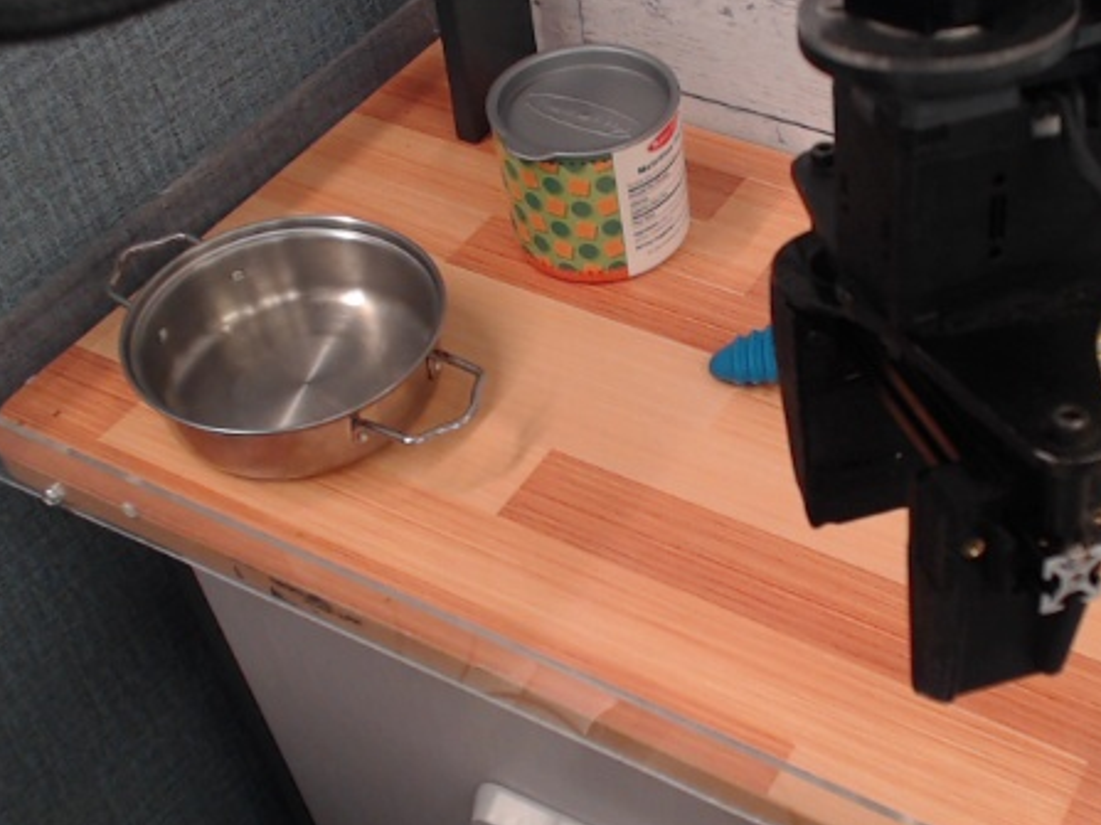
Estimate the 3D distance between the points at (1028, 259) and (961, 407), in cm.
2.7
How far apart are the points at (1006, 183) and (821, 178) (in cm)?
5.4
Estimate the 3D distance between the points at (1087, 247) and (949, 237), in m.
0.024
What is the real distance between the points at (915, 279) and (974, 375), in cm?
1.8
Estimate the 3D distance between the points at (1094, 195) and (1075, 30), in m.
0.028
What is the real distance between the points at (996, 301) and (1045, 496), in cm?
3.4
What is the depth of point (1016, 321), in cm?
22.6
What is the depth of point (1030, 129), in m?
0.215
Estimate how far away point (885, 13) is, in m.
0.207
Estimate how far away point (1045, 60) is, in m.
0.204
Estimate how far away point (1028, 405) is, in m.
0.209
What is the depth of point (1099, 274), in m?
0.234
